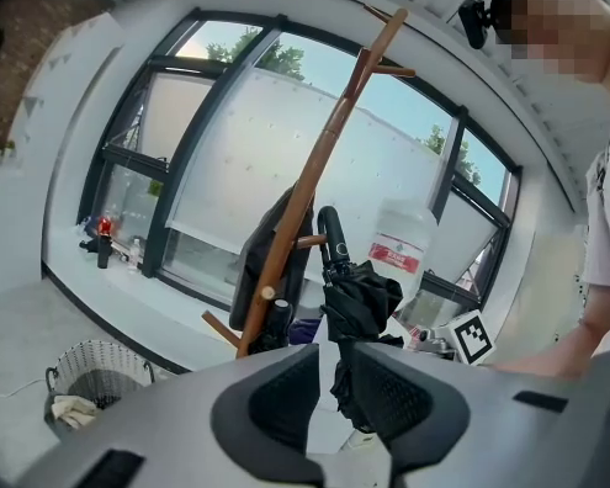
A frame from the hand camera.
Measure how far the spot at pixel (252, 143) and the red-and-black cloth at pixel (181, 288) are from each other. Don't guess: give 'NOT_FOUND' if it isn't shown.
NOT_FOUND

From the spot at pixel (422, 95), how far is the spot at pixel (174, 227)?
approx. 82.0 inches

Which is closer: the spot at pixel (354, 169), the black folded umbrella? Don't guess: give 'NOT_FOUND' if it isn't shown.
the black folded umbrella

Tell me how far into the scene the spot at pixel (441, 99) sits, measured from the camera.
approx. 41.2 inches

